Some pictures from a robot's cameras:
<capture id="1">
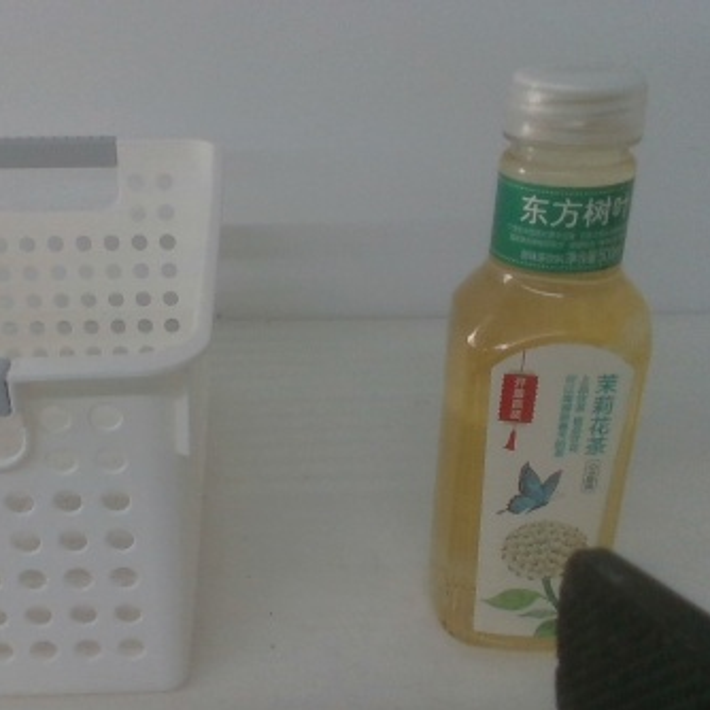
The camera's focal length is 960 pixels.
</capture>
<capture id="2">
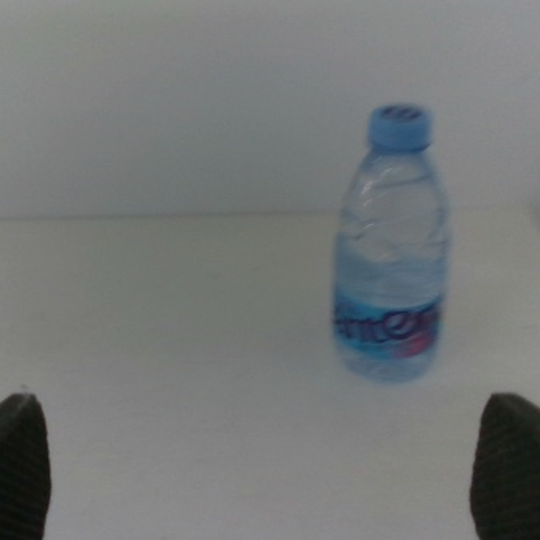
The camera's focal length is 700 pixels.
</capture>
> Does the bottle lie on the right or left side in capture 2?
Right.
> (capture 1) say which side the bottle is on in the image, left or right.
Right.
